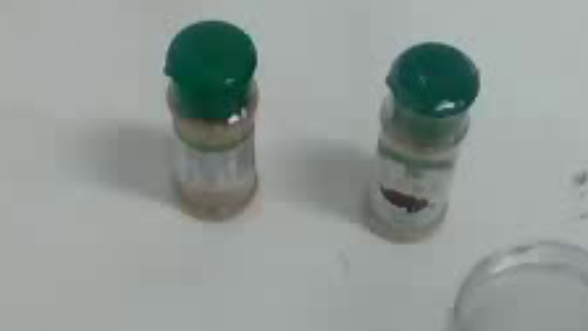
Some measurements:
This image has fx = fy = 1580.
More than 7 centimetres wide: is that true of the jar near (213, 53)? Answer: no
